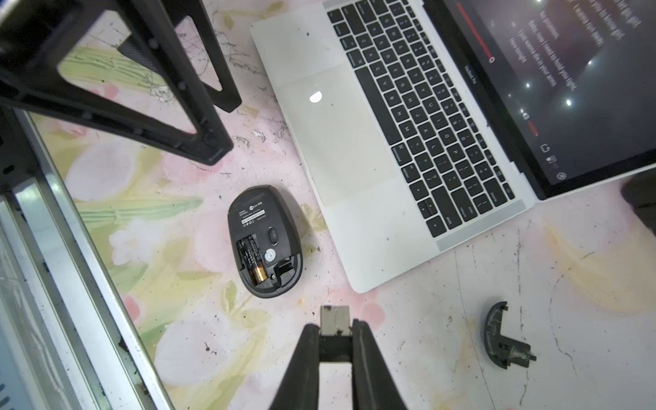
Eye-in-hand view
depth at the point at (556, 210):
264 millimetres.
the point at (545, 193) range from camera:
249 millimetres.
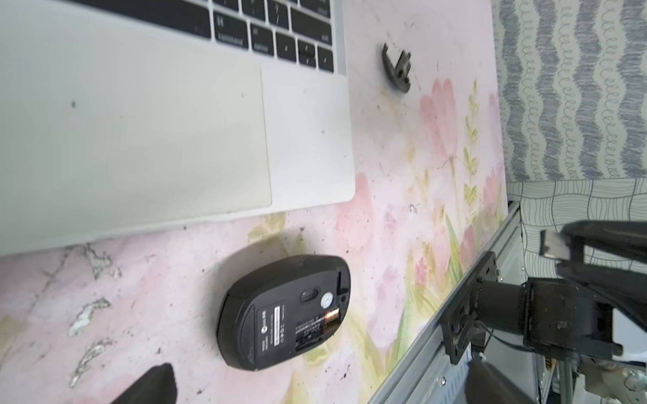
depth at the point at (331, 88):
238 millimetres.
the point at (615, 286) range from camera:
134 millimetres.
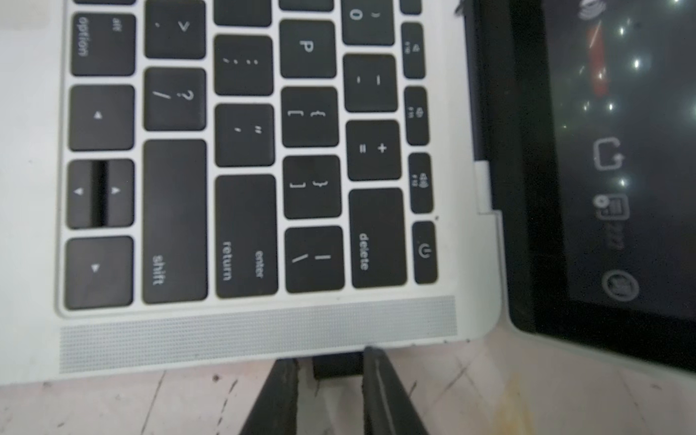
depth at the point at (539, 414):
120 millimetres.
the point at (240, 65) range from camera:
89 millimetres.
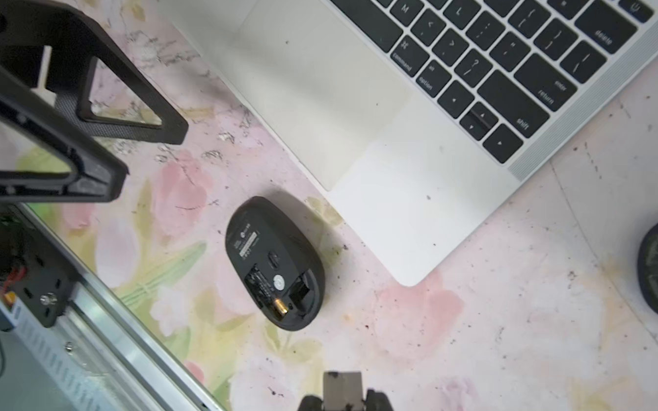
depth at the point at (64, 223):
357 millimetres.
the point at (486, 257) range from camera:
206 millimetres.
